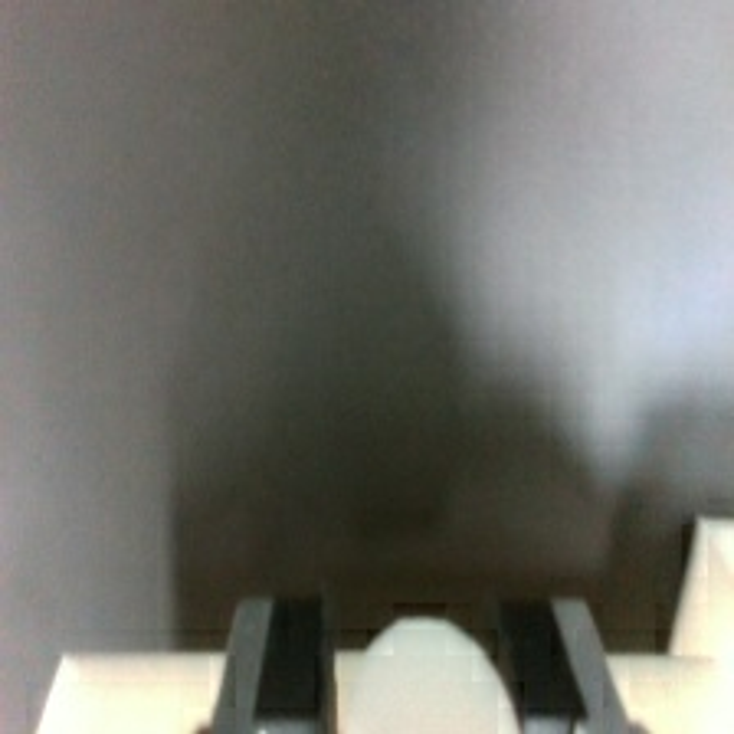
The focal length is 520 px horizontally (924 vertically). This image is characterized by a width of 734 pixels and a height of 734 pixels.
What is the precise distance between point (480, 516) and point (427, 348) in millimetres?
25

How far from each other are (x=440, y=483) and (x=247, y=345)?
0.141ft

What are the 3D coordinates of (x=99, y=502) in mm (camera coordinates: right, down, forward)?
(-57, 17, 108)

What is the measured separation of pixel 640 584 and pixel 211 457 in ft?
0.310

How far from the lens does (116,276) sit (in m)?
0.098

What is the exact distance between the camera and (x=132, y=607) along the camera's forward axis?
114 mm

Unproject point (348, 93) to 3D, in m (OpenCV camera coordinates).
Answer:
(-0.004, -0.026, 0.090)

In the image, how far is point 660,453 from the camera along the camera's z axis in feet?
0.359

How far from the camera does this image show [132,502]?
0.356 ft

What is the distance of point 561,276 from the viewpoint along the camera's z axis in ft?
0.328

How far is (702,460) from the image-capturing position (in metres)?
0.110

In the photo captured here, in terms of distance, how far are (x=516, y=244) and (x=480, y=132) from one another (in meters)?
0.014

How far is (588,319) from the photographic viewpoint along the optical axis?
102mm

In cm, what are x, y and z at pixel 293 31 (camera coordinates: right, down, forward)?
(-1.3, -3.1, 8.7)

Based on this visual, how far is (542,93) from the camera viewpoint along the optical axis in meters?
0.091

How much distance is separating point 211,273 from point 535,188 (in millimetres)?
61

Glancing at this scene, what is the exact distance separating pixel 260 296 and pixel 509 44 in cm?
5.2

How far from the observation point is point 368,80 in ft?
0.294

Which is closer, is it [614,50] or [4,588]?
[614,50]
